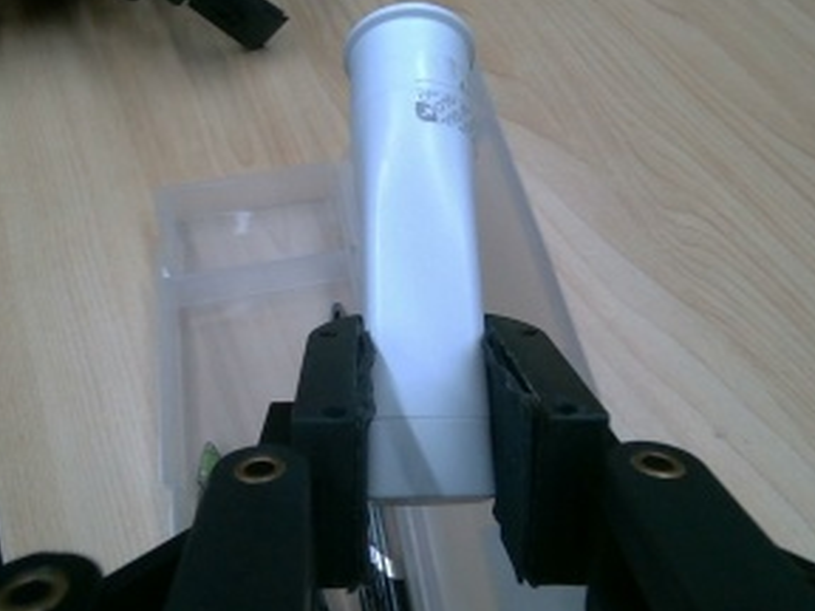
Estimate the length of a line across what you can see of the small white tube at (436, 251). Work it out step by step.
Real size ≈ 1.9 cm
Opposite edges: (363, 255), (477, 250)
Apparent size = sqrt((477 - 363)^2 + (255 - 250)^2) = 114 px
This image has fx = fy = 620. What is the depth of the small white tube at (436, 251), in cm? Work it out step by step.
Distance from the camera = focal length * real size / apparent size = 620 * 1.9 / 114 = 10.3 cm
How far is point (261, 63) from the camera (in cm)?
29.4
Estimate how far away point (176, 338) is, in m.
0.23
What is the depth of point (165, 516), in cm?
20.1
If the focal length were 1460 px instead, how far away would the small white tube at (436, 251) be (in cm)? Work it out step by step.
Distance from the camera = focal length * real size / apparent size = 1460 * 1.9 / 114 = 24.3 cm
